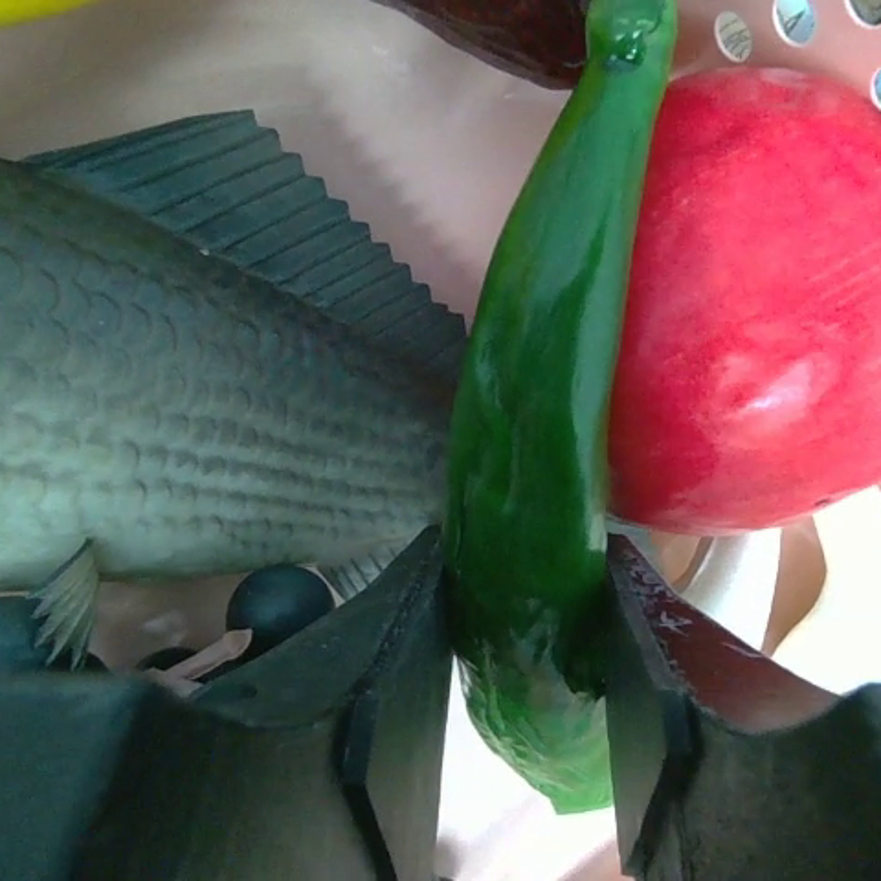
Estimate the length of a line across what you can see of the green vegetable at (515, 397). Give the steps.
Physical span ≈ 2.2 cm
Edges: (458, 392), (610, 406)
Span in the image = √((610 - 458)² + (406 - 392)²) = 153 px
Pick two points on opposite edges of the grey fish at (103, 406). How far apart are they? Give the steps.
Physical span ≈ 6.4 cm
Edges: (97, 584), (112, 140)
Span in the image = √((112 - 97)² + (584 - 140)²) = 444 px
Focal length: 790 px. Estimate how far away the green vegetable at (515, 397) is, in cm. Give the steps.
Distance from the camera = focal length × physical span / span in the image = 790 × 2.2 / 153 = 11.4 cm
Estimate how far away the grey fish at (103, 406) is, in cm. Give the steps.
Distance from the camera = focal length × physical span / span in the image = 790 × 6.4 / 444 = 11.4 cm
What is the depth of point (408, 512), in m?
0.140
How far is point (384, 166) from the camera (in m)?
0.146
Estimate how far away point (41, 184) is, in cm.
10.5
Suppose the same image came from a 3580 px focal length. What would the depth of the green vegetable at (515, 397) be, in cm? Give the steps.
Distance from the camera = focal length × physical span / span in the image = 3580 × 2.2 / 153 = 51.5 cm
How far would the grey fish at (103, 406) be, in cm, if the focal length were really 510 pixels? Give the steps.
Distance from the camera = focal length × physical span / span in the image = 510 × 6.4 / 444 = 7.4 cm
